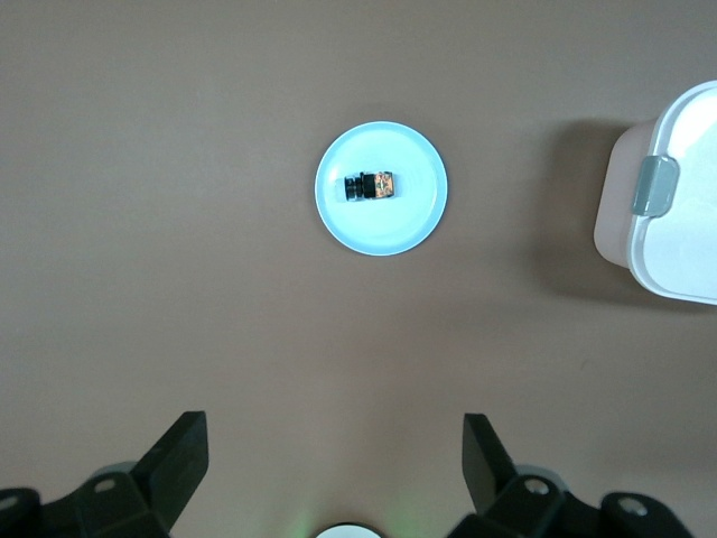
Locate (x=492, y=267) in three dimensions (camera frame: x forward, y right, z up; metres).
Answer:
(0.645, 0.194, 0.010)

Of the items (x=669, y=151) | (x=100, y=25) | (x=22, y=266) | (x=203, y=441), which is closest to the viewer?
(x=203, y=441)

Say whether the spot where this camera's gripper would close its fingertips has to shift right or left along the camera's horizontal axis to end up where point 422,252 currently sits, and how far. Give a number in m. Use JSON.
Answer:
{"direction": "right", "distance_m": 0.100}

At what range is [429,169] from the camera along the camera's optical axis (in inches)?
24.12

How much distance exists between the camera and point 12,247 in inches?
25.49

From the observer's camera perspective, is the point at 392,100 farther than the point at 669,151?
Yes

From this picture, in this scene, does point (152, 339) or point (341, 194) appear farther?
point (152, 339)

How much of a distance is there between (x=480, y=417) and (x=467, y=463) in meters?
0.015

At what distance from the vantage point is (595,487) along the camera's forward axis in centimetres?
70.6

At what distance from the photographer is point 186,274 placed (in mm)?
652

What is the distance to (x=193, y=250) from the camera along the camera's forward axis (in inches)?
25.43

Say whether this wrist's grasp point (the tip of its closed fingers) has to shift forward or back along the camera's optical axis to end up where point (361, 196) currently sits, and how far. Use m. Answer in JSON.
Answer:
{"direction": "forward", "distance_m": 0.444}

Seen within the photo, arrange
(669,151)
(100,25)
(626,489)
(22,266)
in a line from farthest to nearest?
(626,489) > (22,266) > (100,25) > (669,151)

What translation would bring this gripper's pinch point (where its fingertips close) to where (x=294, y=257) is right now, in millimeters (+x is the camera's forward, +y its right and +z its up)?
(482, -91, 87)

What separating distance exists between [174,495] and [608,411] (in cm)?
73.0

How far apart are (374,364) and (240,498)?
323 mm

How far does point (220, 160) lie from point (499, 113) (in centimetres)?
40.2

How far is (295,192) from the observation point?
0.630 m

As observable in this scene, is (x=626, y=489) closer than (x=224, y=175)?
No

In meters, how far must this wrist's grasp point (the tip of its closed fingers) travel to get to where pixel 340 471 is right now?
0.601

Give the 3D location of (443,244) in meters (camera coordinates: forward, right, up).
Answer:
(0.641, 0.119, 0.043)

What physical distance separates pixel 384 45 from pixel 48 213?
1.794 ft

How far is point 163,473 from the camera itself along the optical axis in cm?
11.7

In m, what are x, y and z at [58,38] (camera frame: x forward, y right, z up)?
(0.597, -0.420, 0.326)

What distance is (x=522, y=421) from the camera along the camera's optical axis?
0.687m

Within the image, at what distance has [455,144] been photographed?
0.616 meters

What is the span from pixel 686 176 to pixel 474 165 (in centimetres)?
25.0
